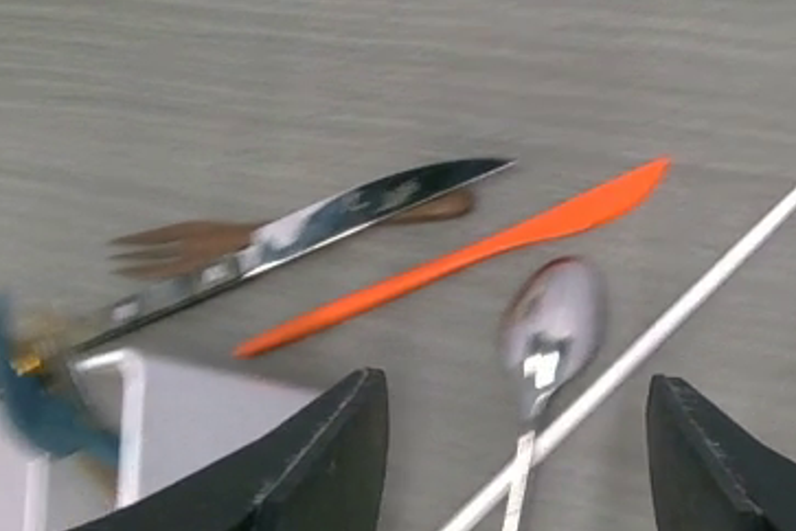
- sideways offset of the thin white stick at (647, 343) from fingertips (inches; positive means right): +1.8
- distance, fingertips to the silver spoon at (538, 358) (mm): 171
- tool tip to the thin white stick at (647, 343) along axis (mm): 101
